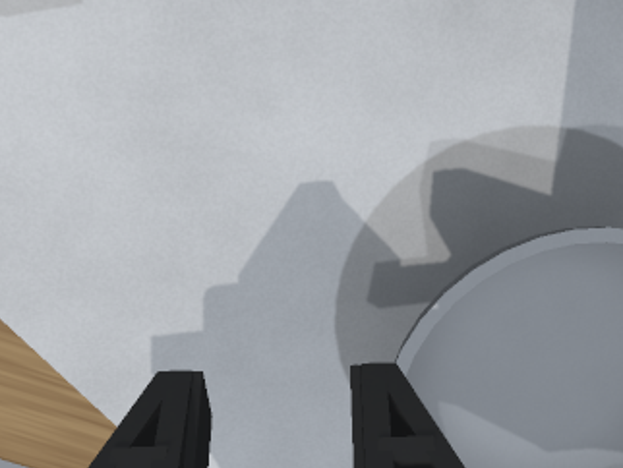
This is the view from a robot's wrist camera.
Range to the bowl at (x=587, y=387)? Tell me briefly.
I'd say 23.0 cm.
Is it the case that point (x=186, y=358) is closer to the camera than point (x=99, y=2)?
no
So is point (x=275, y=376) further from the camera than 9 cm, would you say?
yes
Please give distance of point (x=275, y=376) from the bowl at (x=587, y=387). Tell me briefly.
6.9 cm
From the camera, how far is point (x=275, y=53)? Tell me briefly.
It's roughly 19.6 cm from the lens.
